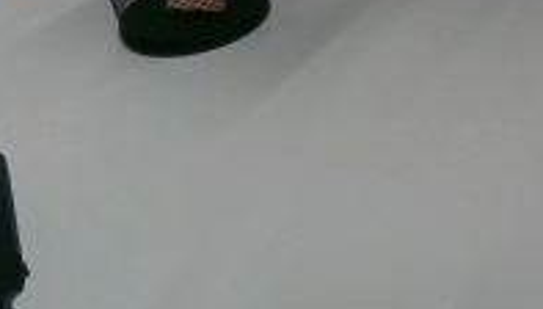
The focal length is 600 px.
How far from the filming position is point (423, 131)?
0.746 ft

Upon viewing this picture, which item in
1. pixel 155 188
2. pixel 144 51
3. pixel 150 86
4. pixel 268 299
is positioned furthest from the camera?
pixel 144 51

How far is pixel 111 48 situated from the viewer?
322 millimetres

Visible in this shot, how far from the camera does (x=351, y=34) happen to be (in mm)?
294

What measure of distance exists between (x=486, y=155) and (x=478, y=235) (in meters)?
0.039

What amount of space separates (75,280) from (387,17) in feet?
0.645

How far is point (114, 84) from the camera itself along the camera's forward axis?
0.953 ft

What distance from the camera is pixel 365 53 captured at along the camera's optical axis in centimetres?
27.7

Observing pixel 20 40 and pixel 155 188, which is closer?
pixel 155 188

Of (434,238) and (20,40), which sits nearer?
(434,238)

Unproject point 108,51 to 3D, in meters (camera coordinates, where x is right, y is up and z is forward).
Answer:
(-0.087, 0.055, 0.320)

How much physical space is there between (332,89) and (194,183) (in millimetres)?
75

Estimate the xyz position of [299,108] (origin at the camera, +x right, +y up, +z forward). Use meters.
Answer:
(0.011, 0.018, 0.250)

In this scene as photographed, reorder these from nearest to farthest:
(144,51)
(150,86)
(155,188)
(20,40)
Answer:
(155,188)
(150,86)
(144,51)
(20,40)

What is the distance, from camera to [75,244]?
204 mm

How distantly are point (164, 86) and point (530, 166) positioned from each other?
16.2cm

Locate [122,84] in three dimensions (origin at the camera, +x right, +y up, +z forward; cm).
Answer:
(-7.2, 3.4, 28.9)

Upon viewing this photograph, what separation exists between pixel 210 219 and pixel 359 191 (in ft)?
0.170

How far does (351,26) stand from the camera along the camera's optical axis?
0.987ft

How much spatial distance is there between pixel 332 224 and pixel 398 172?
0.110ft

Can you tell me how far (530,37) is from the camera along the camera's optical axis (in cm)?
26.9

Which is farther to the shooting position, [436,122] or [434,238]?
[436,122]

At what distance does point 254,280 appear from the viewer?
0.180 meters
